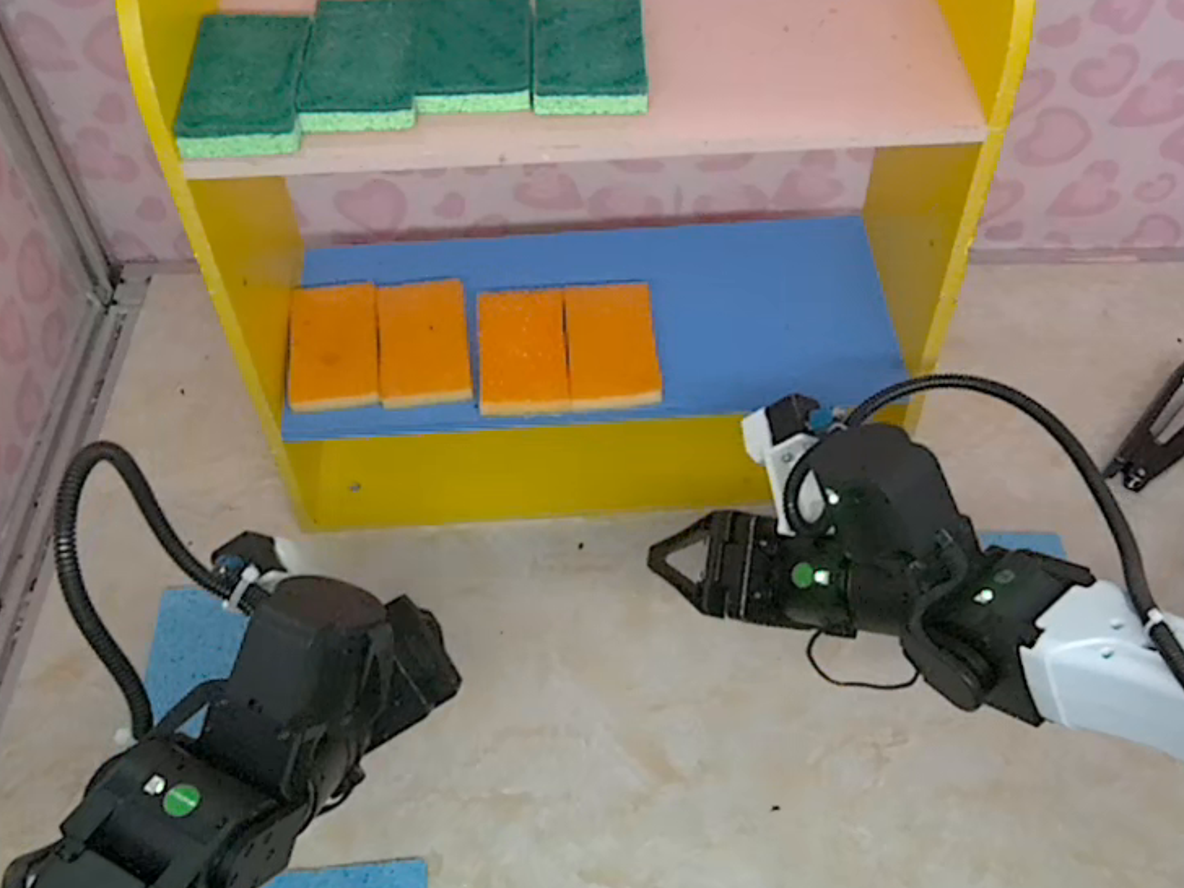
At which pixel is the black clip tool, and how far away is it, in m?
(1147, 452), 1.050 m
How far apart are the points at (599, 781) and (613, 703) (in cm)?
6.1
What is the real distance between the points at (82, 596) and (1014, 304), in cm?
92.2
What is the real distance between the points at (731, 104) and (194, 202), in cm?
33.5
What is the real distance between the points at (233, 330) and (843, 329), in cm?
47.4
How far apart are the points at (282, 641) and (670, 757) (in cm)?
41.8
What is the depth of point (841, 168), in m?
1.184
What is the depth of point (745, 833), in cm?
87.3
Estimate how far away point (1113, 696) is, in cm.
57.4
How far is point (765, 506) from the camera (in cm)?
76.9
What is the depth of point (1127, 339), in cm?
118.0
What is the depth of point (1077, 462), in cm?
71.2
